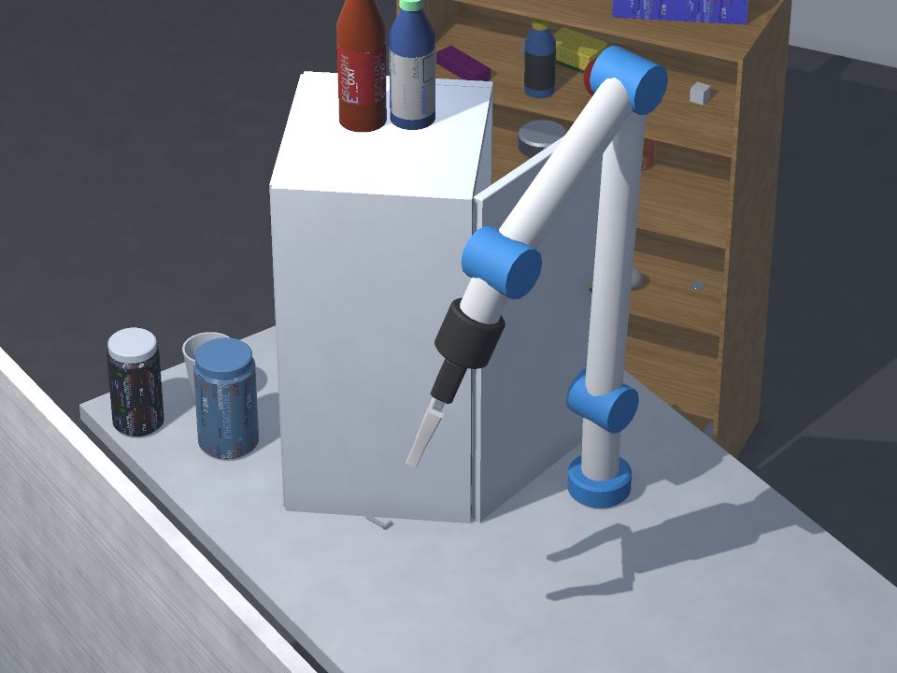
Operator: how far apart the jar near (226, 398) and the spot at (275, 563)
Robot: About 0.24m.
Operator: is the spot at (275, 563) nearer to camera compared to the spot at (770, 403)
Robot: Yep.
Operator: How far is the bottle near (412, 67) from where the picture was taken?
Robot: About 3.58m.
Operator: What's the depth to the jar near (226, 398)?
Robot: About 3.85m.
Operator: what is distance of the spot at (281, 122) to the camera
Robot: About 6.13m.
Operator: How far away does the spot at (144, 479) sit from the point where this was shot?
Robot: About 3.91m.
